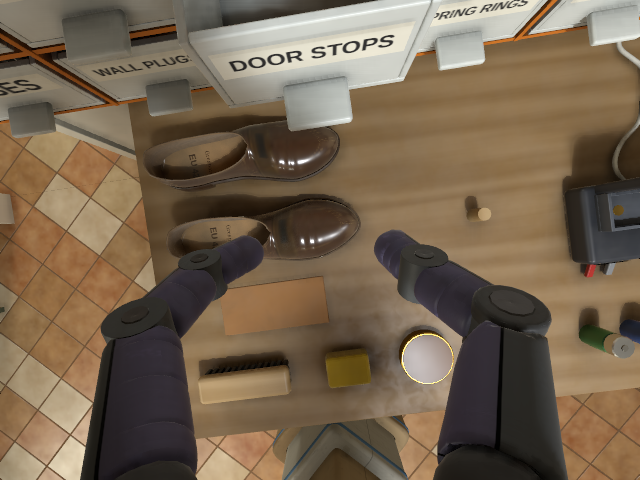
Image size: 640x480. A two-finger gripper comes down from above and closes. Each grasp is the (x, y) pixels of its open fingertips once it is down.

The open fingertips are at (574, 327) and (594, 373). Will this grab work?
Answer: No

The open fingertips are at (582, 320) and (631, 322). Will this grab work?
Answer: No

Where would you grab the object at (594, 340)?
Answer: [[597, 356], [611, 324]]

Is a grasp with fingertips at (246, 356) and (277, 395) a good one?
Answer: Yes

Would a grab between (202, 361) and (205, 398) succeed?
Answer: No

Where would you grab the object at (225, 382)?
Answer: [[243, 354], [245, 401]]

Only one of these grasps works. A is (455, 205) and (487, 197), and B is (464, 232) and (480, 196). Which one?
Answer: B

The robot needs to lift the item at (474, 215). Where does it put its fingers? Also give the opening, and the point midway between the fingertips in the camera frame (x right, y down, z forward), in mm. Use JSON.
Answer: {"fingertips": [[473, 203], [476, 228]], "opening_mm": 41, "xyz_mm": [252, -39, 473]}

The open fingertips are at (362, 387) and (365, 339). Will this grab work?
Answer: Yes

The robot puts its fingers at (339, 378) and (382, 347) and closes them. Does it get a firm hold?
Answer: No

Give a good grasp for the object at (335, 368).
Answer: [[342, 341], [351, 388]]

